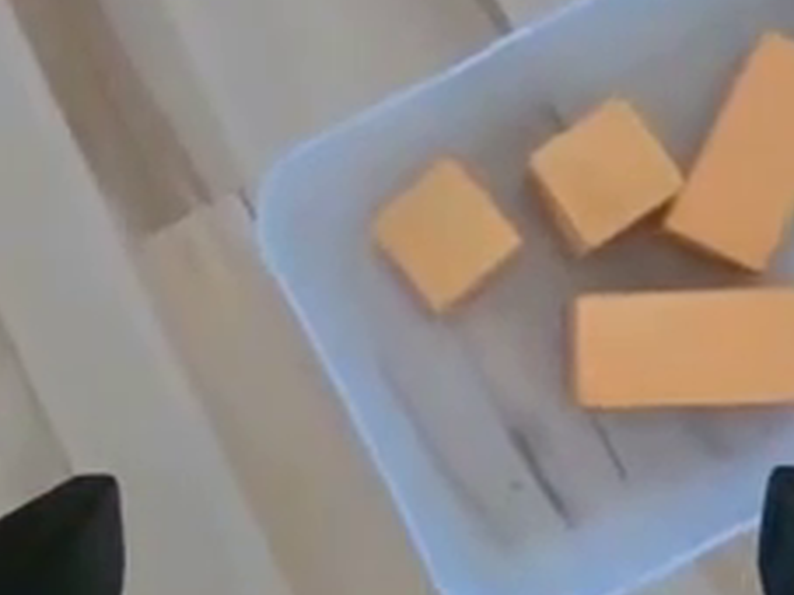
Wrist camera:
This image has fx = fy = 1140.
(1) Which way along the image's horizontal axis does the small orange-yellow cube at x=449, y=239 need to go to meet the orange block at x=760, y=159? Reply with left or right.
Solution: right
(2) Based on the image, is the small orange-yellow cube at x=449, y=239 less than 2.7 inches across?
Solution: yes
